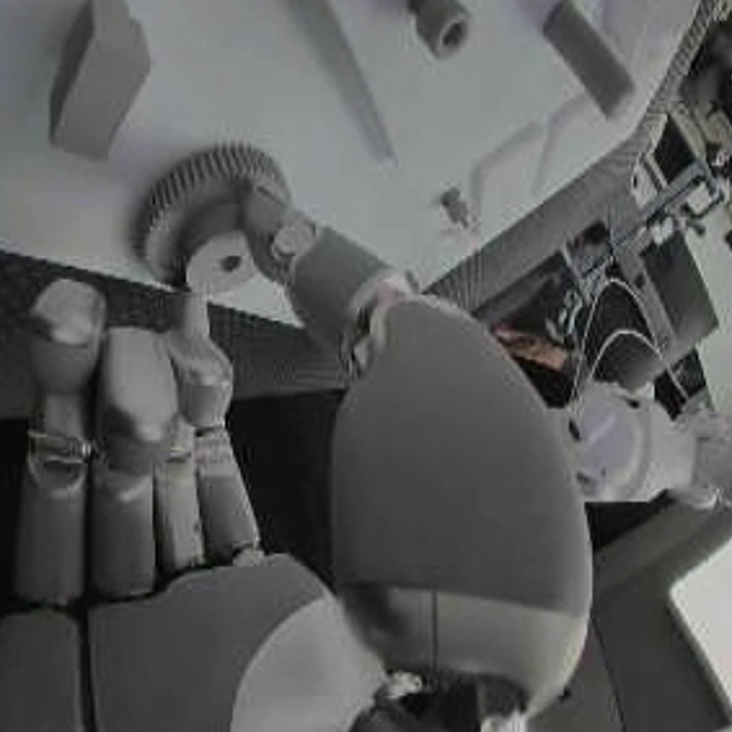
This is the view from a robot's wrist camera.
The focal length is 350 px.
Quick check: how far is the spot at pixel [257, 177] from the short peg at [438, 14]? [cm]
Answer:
7 centimeters.
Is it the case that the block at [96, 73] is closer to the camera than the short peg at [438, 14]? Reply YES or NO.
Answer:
YES.
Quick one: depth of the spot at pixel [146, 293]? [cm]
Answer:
14 centimeters.
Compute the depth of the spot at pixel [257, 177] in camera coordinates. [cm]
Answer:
11 centimeters.
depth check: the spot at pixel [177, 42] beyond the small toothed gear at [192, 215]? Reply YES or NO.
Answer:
NO.
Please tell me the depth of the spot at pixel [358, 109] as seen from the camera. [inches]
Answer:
5 inches.
